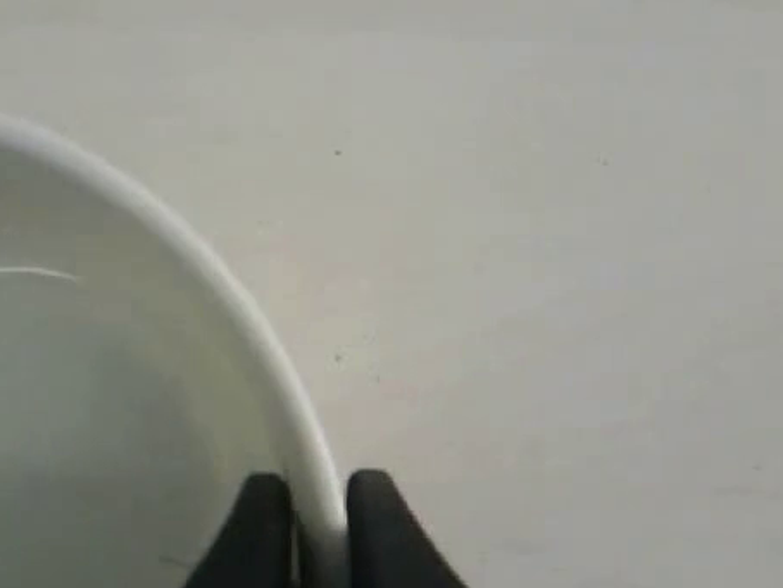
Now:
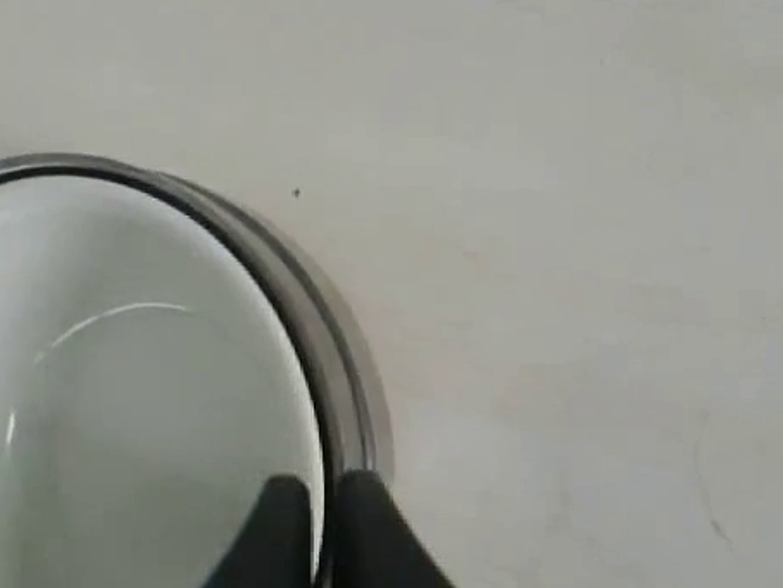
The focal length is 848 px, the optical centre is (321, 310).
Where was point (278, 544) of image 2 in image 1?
on the gripper
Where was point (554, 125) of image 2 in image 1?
out of view
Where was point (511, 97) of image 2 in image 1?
out of view
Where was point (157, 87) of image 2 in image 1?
out of view
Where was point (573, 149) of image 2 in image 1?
out of view
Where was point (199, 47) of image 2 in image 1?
out of view
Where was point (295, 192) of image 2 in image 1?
out of view
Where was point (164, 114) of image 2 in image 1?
out of view
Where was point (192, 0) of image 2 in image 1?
out of view
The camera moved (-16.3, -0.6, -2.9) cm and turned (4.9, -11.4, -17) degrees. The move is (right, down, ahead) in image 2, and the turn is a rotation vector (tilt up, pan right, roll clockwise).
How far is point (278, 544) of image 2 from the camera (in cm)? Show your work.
Same point in image 1: it moves with the camera, so can't triangulate
Depth ≈ 9.4 cm
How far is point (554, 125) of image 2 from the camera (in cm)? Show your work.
Same point in image 1: out of view, so can't triangulate
Depth ≈ 22.8 cm
